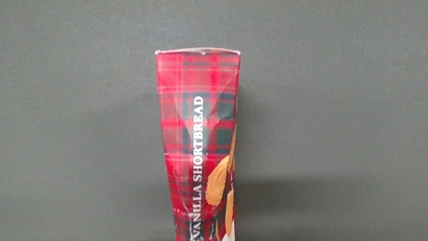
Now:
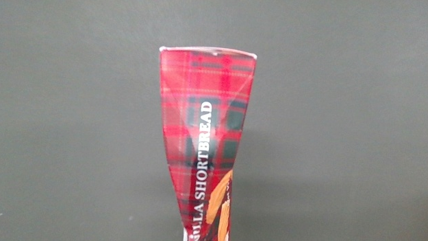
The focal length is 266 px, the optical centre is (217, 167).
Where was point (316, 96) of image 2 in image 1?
[406, 66]
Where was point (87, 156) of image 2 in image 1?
[15, 211]
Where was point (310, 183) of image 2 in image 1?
[405, 223]
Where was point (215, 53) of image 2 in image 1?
moved
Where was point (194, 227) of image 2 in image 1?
moved
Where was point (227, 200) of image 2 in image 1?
moved
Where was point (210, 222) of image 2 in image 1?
moved
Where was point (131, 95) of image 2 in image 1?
[76, 100]
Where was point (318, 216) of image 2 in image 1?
out of view
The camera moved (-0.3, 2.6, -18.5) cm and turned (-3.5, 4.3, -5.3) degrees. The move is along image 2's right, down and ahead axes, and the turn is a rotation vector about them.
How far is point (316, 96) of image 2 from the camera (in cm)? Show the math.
Match in image 1: (406, 66)
Lens distortion: small
With the camera's turn undone = (406, 66) rotated by (3.5, -4.3, 5.3) degrees = (390, 69)
Shift in x = 390 - 316 = 74 px
Pixels from centre = 390 - 217 = 173 px
Depth = (focal length · move right - pixels from centre · move ahead) / shift = (266 · (-0.3) - 173 · (-18.5)) / 74 = (-79.8 - (-3200.5)) / 74 = 3120.7 / 74 = 42.2 cm
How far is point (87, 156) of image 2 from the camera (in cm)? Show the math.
Match in image 1: (15, 211)
Lens distortion: small
With the camera's turn undone = (15, 211) rotated by (3.5, -4.3, 5.3) degrees = (-20, 176)
Shift in x = -20 - 87 = -107 px
Pixels from centre = -20 - 217 = -237 px
Depth = (focal length · move right - pixels from centre · move ahead) / shift = (266 · (-0.3) - (-237) · (-18.5)) / (-107) = (-79.8 - 4384.5) / (-107) = -4464.3 / (-107) = 41.7 cm
